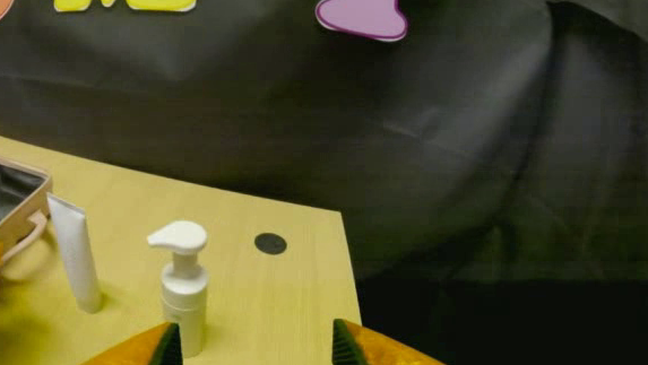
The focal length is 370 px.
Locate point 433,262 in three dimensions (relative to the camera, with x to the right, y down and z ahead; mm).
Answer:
(281, 219, 884)

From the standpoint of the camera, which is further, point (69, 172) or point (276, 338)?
point (69, 172)

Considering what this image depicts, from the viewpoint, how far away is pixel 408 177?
30.08 inches

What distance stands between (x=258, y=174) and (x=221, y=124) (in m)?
0.138

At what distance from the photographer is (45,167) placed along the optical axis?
621 millimetres

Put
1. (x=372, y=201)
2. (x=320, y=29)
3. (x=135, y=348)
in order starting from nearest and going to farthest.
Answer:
1. (x=135, y=348)
2. (x=320, y=29)
3. (x=372, y=201)

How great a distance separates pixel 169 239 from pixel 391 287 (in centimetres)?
75.3

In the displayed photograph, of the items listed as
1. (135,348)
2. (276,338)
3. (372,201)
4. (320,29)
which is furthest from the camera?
(372,201)

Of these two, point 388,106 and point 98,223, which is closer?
point 98,223

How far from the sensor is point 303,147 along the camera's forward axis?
2.354 feet

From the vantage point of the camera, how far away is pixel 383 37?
0.614 meters

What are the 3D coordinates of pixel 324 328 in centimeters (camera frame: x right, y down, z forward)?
(0.7, 22.1, 46.7)

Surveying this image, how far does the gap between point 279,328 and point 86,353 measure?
250mm

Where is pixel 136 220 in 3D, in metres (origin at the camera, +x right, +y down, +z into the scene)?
(-0.314, 0.072, 0.567)

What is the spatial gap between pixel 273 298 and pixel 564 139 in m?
0.684

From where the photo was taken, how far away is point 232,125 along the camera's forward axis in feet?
2.247

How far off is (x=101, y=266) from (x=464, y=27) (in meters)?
0.783

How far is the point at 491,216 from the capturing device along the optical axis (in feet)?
2.708

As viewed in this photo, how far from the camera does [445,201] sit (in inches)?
31.52

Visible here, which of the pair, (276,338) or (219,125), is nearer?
(276,338)

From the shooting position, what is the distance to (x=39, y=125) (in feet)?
2.150

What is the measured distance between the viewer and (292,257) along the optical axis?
593mm

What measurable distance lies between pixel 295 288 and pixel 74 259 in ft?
1.041
